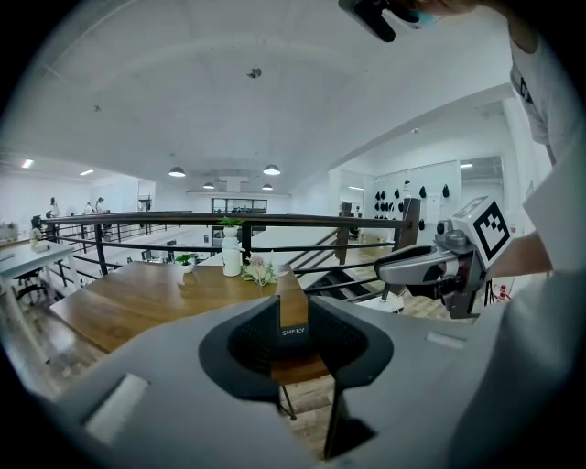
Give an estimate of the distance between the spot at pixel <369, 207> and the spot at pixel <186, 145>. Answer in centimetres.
583.8cm
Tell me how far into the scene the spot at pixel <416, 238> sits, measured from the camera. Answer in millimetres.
1261mm
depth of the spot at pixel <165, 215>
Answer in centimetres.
67.4cm
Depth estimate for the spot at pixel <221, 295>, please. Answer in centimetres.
43.7cm
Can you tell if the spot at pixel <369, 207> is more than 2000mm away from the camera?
yes
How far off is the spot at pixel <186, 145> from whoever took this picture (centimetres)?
306.0cm
